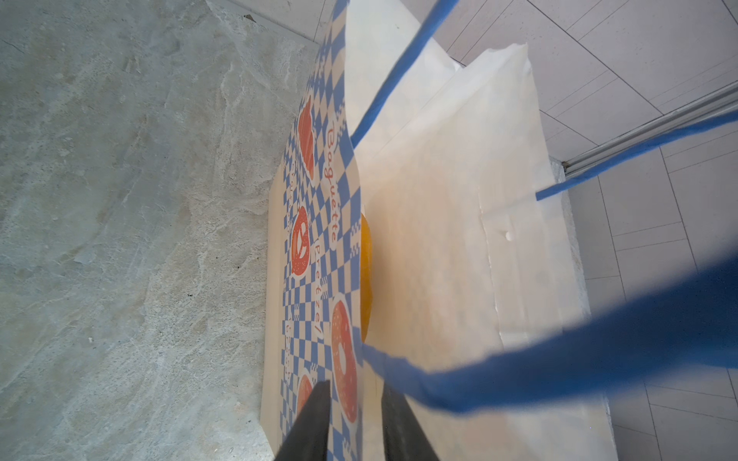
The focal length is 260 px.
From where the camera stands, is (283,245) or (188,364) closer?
(283,245)

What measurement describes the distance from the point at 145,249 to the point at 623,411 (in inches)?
40.49

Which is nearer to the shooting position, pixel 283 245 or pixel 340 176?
pixel 340 176

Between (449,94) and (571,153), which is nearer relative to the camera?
(449,94)

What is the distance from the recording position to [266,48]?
1.336ft

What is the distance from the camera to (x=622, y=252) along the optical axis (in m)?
0.690

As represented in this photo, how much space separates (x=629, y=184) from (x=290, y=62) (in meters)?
0.914

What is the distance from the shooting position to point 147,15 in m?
0.340

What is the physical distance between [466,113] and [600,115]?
2.194 feet

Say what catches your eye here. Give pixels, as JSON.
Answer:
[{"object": "blue handle cord", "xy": [598, 350]}]

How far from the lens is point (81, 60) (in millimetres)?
297

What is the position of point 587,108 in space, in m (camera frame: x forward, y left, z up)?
(0.602, -0.538, 0.294)

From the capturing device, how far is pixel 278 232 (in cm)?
28.1

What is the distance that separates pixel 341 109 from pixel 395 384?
20.4 cm

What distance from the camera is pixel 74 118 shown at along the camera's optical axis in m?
0.282

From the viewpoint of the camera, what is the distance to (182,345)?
0.921 ft

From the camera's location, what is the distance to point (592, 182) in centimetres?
78.5

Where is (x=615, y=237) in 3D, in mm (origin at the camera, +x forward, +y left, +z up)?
(711, -713, 13)
